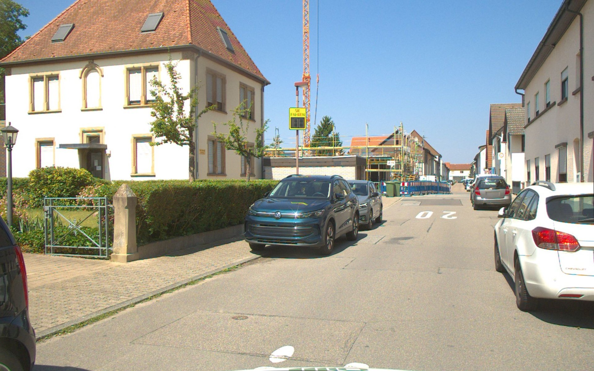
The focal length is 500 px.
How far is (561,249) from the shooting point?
5309 mm

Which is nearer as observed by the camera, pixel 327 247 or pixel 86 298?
pixel 86 298

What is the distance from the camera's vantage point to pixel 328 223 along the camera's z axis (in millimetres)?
10334

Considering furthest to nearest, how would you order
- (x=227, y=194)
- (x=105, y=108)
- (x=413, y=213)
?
1. (x=105, y=108)
2. (x=413, y=213)
3. (x=227, y=194)

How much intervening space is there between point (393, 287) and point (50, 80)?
26362 mm

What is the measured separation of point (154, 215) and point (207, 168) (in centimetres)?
1711

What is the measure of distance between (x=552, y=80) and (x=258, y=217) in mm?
18380

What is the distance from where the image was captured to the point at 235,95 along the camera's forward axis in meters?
29.9

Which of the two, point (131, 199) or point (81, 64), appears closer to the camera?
point (131, 199)

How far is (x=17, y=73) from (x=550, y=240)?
3015cm

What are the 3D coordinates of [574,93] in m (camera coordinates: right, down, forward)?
(9.90, -3.07, 18.12)

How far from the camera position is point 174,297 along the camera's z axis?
6.86m

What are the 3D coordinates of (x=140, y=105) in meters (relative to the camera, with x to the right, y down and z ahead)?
(-8.30, -3.78, 25.77)

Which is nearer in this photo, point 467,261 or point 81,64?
point 467,261

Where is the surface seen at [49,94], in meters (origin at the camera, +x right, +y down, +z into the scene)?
(-14.02, -4.67, 27.79)

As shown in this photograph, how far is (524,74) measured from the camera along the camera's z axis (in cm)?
2891

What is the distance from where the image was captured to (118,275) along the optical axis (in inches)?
317

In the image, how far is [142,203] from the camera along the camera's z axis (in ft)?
30.7

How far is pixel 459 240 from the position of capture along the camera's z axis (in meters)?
12.8

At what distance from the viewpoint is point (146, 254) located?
951 cm

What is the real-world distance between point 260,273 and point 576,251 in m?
5.01

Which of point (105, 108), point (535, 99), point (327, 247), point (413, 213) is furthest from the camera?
point (535, 99)

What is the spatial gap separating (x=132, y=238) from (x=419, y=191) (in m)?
32.1
